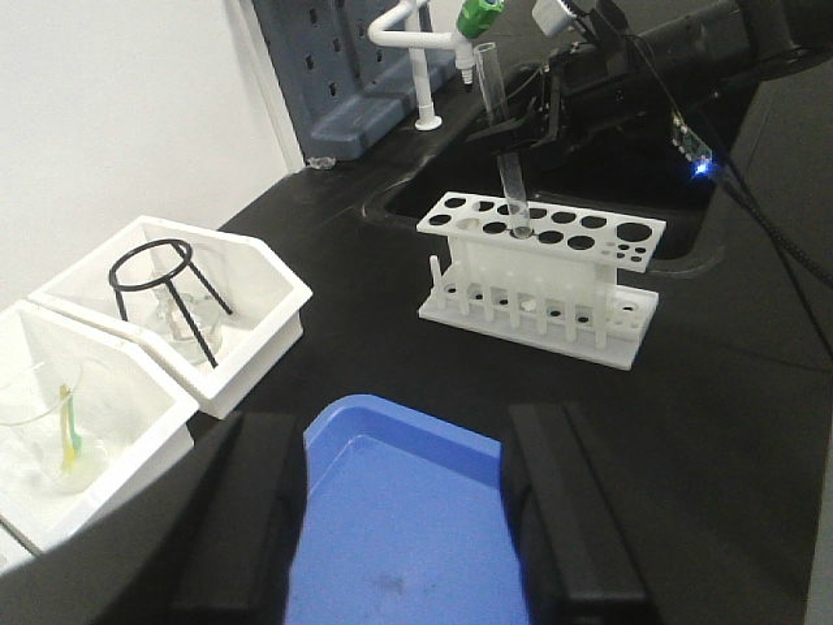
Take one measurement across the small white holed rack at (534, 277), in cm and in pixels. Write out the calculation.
Physical size ≈ 13.7 cm
Edge pixels: (524, 344), (547, 204)
Size in pixels = √((547 - 524)² + (344 - 204)²) = 142 px
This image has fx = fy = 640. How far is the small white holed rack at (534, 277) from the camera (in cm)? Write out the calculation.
Depth = focal length × physical size / size in pixels = 640 × 13.7 / 142 = 61.7 cm
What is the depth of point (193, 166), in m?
0.851
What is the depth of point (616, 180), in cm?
94.0
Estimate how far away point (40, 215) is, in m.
0.700
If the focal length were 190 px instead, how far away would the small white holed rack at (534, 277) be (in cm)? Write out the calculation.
Depth = focal length × physical size / size in pixels = 190 × 13.7 / 142 = 18.3 cm
